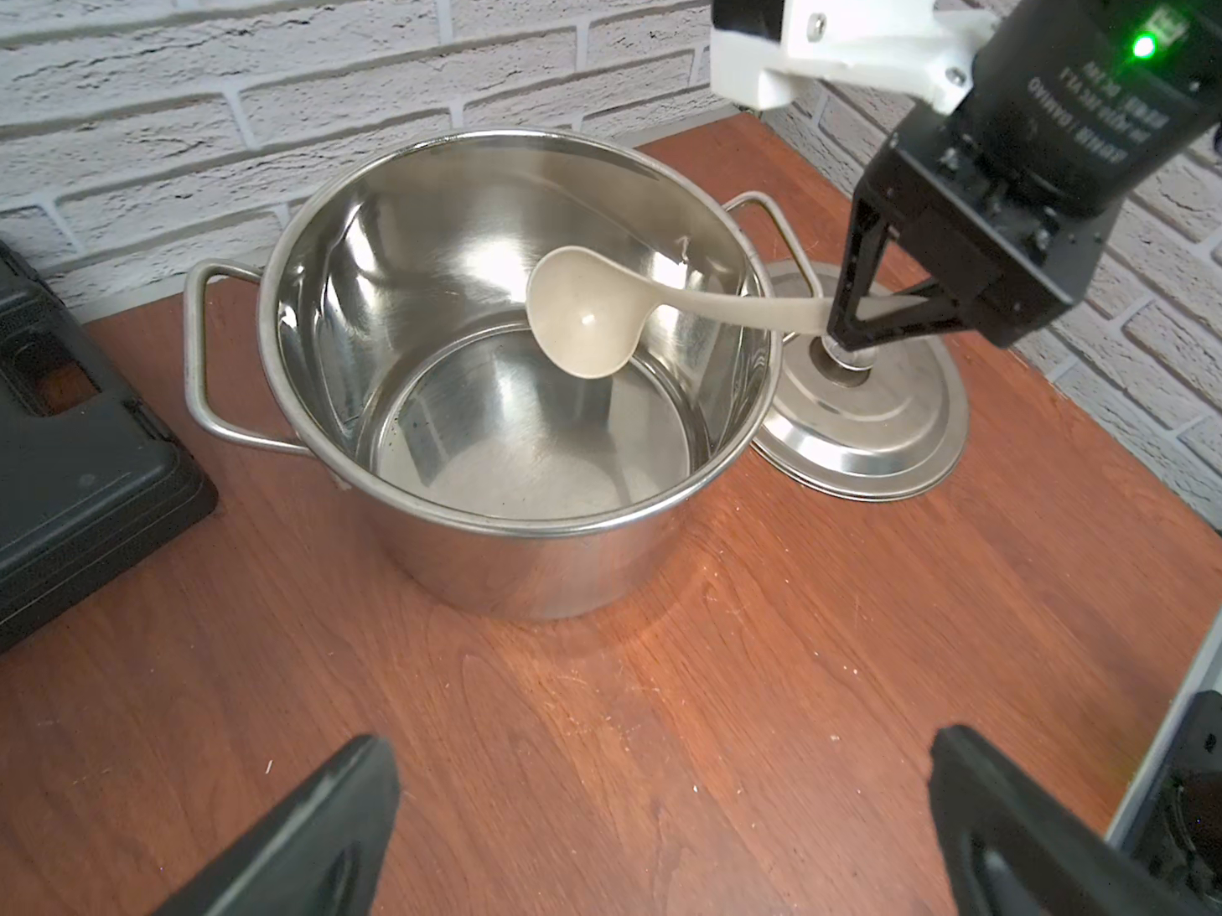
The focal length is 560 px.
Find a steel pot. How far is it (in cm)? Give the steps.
Pixel: (528, 560)
Opposite edges: (317, 193), (697, 495)
Apparent size = √((697 - 317)² + (495 - 193)²) = 485 px
Actual size ≈ 25.4 cm
Depth = focal length · actual size / apparent size = 560 · 25.4 / 485 = 29.3 cm
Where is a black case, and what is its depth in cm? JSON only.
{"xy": [5, 432], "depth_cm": 30.9}
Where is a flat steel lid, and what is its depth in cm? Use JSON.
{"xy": [875, 442], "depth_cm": 48.6}
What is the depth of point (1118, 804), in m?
0.393
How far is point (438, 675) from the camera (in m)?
0.349
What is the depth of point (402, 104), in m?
0.489
